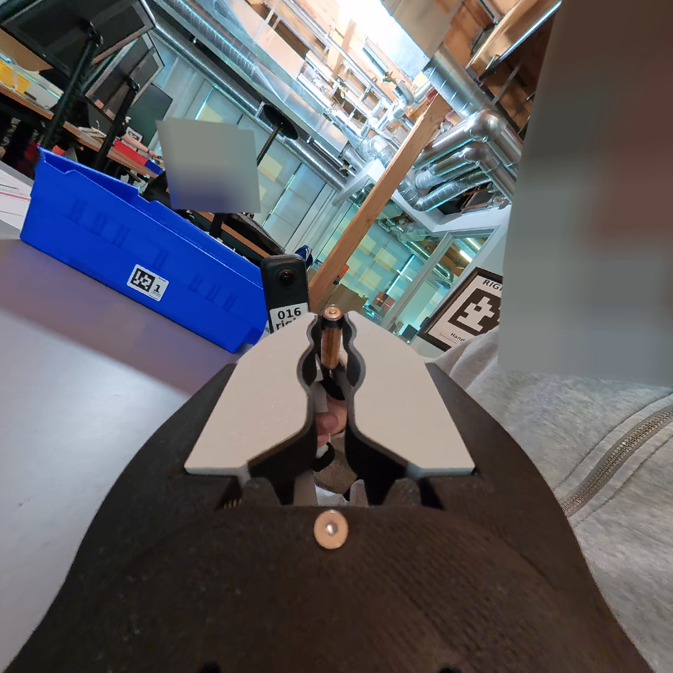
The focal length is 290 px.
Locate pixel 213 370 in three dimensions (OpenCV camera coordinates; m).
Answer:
(-0.144, 0.040, 0.332)

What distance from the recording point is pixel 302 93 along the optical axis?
4.037 meters

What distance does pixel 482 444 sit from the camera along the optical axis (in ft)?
0.225

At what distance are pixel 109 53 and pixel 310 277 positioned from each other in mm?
3492

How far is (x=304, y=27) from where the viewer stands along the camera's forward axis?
380.0 cm

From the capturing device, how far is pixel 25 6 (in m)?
0.650

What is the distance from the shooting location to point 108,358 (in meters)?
0.243

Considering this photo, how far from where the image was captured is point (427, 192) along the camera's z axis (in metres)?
4.046

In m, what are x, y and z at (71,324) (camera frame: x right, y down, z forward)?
(-0.235, -0.011, 0.252)

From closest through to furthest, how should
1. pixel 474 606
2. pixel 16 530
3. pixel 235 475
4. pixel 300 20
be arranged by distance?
pixel 474 606 → pixel 235 475 → pixel 16 530 → pixel 300 20

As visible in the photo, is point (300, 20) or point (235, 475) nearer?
point (235, 475)

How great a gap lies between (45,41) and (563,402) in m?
1.346

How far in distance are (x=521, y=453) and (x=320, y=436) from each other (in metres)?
0.192

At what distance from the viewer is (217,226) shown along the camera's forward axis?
5.131 feet

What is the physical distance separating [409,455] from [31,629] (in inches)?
5.97

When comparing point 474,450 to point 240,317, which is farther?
point 240,317

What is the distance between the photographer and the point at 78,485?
15.0 centimetres

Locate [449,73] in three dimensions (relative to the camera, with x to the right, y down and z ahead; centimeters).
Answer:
(86.8, -203.1, 219.1)

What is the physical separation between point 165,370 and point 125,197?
0.371 metres

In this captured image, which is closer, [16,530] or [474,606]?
[474,606]

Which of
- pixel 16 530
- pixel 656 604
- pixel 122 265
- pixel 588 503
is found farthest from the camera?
pixel 122 265

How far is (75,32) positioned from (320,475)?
4.120ft

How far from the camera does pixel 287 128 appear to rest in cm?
290.2
